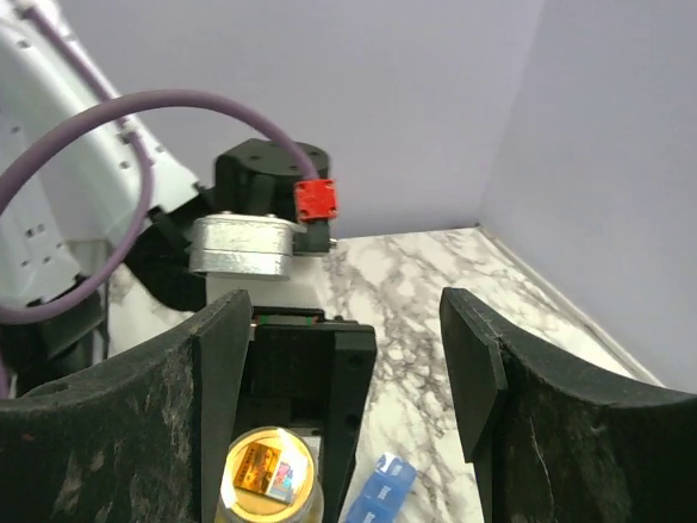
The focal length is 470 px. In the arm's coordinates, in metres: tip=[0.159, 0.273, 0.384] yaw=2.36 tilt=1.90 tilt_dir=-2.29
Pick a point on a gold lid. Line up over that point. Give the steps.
Gold lid: pixel (267, 481)
Where the gripper would land: (311, 459)
Gap right in the picture ≈ -0.016 m
Gap up in the picture ≈ -0.011 m
Picture right, in the arm's axes = (cos(yaw), sin(yaw)) = (cos(2.36), sin(2.36)) = (-0.710, 0.704)
Picture up, in the arm's axes = (-sin(yaw), cos(yaw)) = (-0.704, -0.710)
Move = gap right × picture right + gap up × picture up = -0.016 × (-0.710, 0.704) + (-0.011) × (-0.704, -0.710) = (0.019, -0.003) m
Target = tip + move = (0.159, 0.273) + (0.019, -0.003) = (0.178, 0.270) m
Distance to move = √(0.019² + (-0.003)²) = 0.019 m
Lined up before the move (within 0.02 m)? 0.019 < 0.02, so yes
